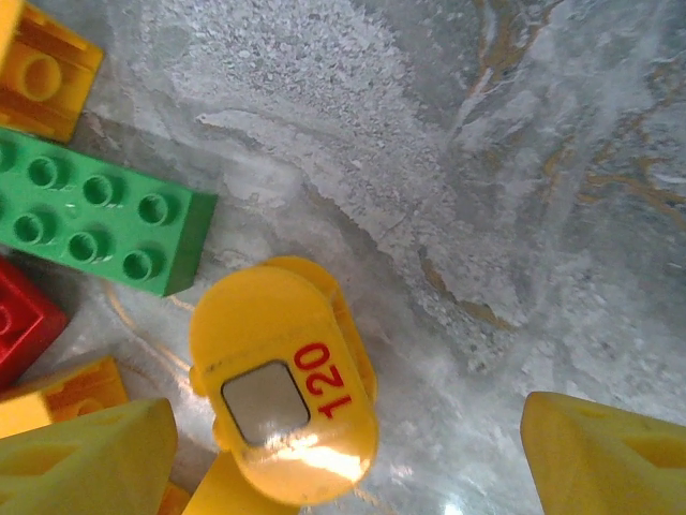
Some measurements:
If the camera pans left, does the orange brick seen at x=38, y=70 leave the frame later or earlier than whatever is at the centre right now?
Later

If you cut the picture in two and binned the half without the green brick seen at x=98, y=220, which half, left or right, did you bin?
Right

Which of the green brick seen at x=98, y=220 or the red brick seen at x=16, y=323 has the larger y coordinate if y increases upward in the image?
The green brick

